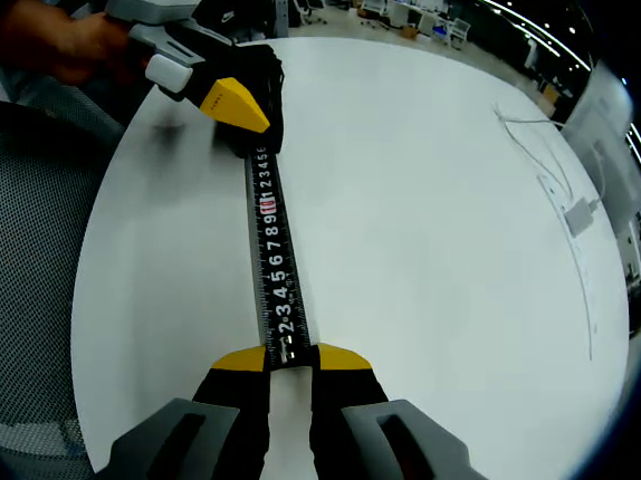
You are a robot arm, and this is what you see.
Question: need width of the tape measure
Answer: ~21 millimeters

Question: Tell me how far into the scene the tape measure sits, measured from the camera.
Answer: ~111 millimeters

